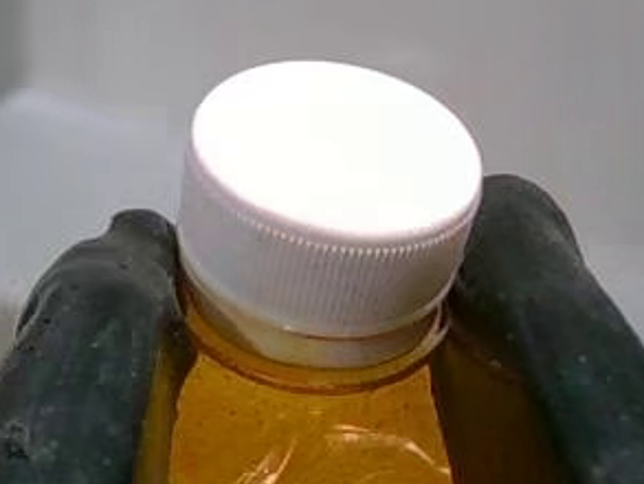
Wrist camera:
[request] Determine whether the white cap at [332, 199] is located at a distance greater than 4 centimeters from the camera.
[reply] Yes
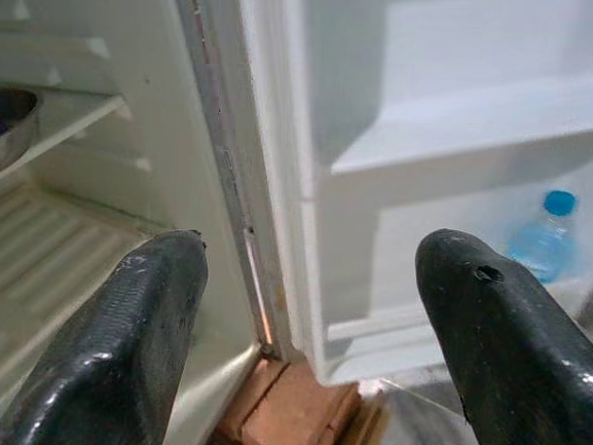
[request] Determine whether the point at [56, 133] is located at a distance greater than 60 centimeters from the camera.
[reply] No
